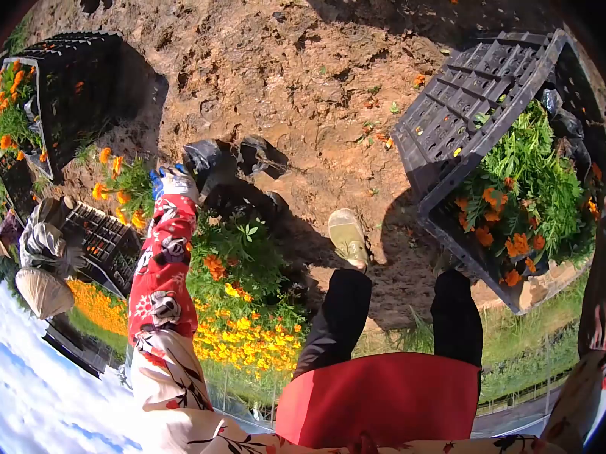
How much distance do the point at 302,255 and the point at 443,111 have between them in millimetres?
595

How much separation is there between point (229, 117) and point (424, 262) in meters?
0.69

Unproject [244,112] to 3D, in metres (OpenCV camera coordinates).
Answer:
(-0.125, -0.252, 0.453)

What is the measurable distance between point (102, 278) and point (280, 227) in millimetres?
1088

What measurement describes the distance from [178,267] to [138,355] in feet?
0.48

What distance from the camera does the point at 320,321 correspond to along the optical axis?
1.739 ft

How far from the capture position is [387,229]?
60.9 cm

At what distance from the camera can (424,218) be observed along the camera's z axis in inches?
9.56

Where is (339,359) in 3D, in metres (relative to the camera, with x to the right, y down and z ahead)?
(0.092, 0.314, 0.487)

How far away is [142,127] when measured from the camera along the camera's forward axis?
1.617 feet

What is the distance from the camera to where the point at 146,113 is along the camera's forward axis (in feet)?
1.51

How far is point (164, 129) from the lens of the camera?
48.8 centimetres

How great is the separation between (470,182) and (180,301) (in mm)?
405

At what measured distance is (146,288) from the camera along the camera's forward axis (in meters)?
0.24

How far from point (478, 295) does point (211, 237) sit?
0.98 metres

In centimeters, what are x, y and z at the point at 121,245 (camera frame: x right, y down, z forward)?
(-80.1, 7.2, 79.6)

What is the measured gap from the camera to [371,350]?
3.465 feet

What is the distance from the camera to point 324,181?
546 mm
